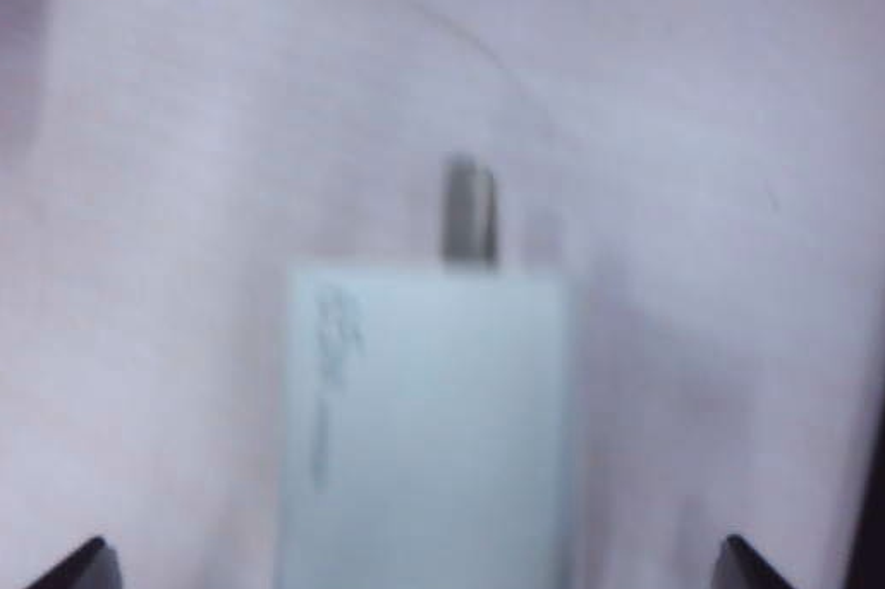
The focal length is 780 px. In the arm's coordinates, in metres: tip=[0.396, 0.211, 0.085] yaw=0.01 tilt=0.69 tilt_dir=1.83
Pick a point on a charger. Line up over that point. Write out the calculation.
Charger: at (430, 455)
Spot straight below the gripper: (437, 530)
Offset right in the picture ≈ -0.001 m
Offset up in the picture ≈ 0.010 m
Picture right, in the arm's axes = (cos(yaw), sin(yaw)) = (cos(0.01), sin(0.01)) = (1.000, 0.010)
Picture up, in the arm's axes = (-sin(yaw), cos(yaw)) = (-0.010, 1.000)
Move = offset right × picture right + offset up × picture up = -0.001 × (1.000, 0.010) + 0.010 × (-0.010, 1.000) = (-0.001, 0.010) m
Target = tip + move = (0.396, 0.211) + (-0.001, 0.010) = (0.395, 0.221) m
Distance to move = √((-0.001)² + 0.010²) = 0.010 m
Already lined up (within 0.02 m)? 0.010 < 0.02, so yes
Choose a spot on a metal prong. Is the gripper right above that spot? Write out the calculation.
Metal prong: at (471, 212)
Spot straight below the gripper: (437, 530)
Offset right in the picture ≈ -0.005 m, after correcting for the viewing angle (in raw pixels, the point is right of the landing spot)
Offset up in the picture ≈ 0.049 m
Picture right, in the arm's axes = (cos(yaw), sin(yaw)) = (cos(0.01), sin(0.01)) = (1.000, 0.010)
Picture up, in the arm's axes = (-sin(yaw), cos(yaw)) = (-0.010, 1.000)
Move = offset right × picture right + offset up × picture up = -0.005 × (1.000, 0.010) + 0.049 × (-0.010, 1.000) = (-0.005, 0.049) m
Target = tip + move = (0.396, 0.211) + (-0.005, 0.049) = (0.391, 0.260) m
Distance to move = √((-0.005)² + 0.049²) = 0.049 m
Lined up (within 0.02 m)? 0.049 ≥ 0.02, so no
